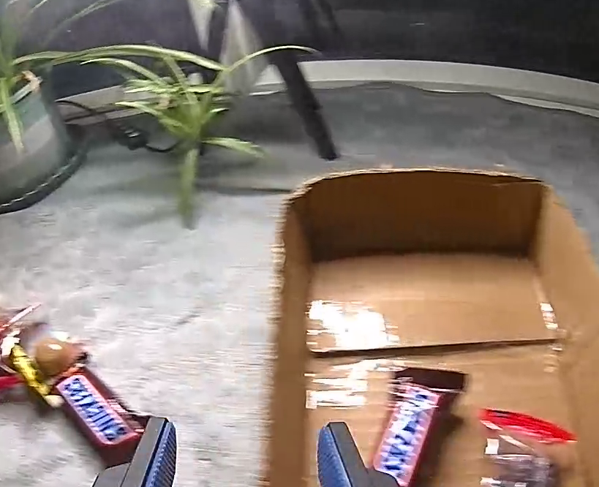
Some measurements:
Can you measure the shallow cardboard box seen at (597,294) to the tripod leg seen at (309,104)? (in centimetres) A rough figure will do. Number only.
26
Along the viewing direction, how far away is the tripod leg seen at (309,104)? (in centimetres) A rough figure will do. Number only.
37
Guess how far the potted spider plant seen at (12,127) is from the lens. (in centimetres) A rough figure will do. Number only.
30
How far is the shallow cardboard box seen at (597,294) from where the picture was taken? (in centimetres) A rough figure will do. Number only.
20
Please determine whether the spot at pixel (334,246) is closer to the camera than the spot at pixel (552,398). True or false?
false
In three-dimensional space, how far apart are the spot at pixel (561,186) and the potted spider plant seen at (12,127)? (in centimetres) A rough figure will do. Number only.
46
How far off is the spot at pixel (561,186) from whoever took this picture? (in centimetres) A rough figure will do. Number only.
35
Using depth, how far is the spot at pixel (334,246) from the spot at pixel (168,63)? (in centimetres) A rough figure will do. Number only.
19
